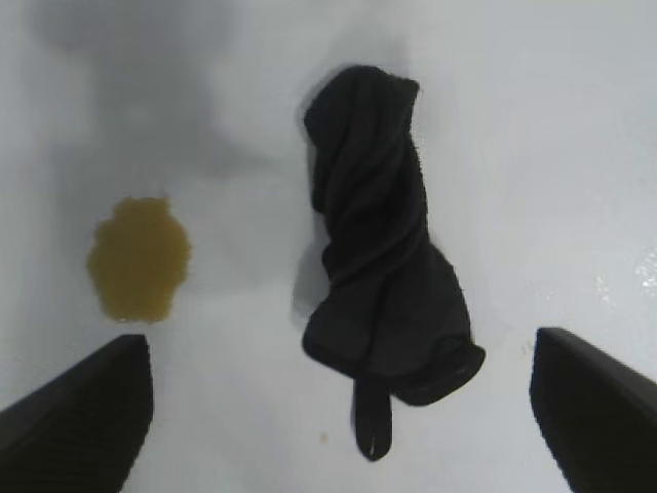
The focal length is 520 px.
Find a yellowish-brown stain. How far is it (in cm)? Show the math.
Position in the image: (138, 259)
Endpoints: (136, 320), (141, 198)
Size in the image = √((141 - 136)² + (320 - 198)²) = 122 px
Real size ≈ 5.7 cm
Depth = focal length × real size / size in the image = 520 × 5.7 / 122 = 24.3 cm
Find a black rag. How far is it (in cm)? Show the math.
Position in the image: (391, 324)
Endpoints: (328, 84), (407, 402)
Size in the image = √((407 - 328)² + (402 - 84)²) = 328 px
Real size ≈ 13.4 cm
Depth = focal length × real size / size in the image = 520 × 13.4 / 328 = 21.2 cm
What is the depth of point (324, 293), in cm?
23.5
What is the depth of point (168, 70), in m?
0.24
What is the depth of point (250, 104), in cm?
23.4
